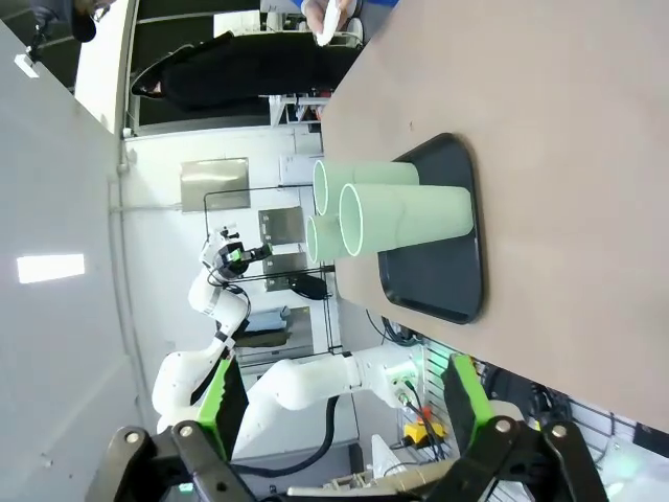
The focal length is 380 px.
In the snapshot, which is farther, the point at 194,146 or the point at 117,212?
the point at 194,146

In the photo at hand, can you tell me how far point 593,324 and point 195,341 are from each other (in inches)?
171.33

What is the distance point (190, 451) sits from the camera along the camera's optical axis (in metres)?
0.090

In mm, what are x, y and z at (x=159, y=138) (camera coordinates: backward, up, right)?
(-3978, 1445, -2075)

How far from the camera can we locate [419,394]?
3.050 feet

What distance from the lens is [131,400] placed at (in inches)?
132.08

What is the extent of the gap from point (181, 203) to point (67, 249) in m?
1.703

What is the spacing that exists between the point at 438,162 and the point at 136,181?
425.4 cm

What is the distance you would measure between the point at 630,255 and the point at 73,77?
15.889ft

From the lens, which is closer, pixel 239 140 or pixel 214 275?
pixel 214 275

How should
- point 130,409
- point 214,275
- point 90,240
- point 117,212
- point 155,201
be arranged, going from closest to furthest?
point 214,275
point 90,240
point 130,409
point 117,212
point 155,201

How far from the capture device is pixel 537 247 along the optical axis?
1.186 ft

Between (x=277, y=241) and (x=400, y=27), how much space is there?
12.709 ft

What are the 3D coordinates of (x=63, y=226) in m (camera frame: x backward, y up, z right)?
(-2.467, 0.279, -2.169)

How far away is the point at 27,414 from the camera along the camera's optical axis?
5.091ft

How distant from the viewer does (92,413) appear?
95.35 inches

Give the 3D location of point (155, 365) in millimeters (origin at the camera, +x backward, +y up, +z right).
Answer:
(-3997, -1218, -2118)

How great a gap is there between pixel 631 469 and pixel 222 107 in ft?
9.320

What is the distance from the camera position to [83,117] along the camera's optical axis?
2.818m

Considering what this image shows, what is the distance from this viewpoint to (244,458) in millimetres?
4260

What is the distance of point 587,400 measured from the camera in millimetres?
296

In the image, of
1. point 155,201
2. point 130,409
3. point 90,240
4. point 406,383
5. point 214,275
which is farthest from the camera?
point 155,201

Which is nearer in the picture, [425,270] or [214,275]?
[425,270]
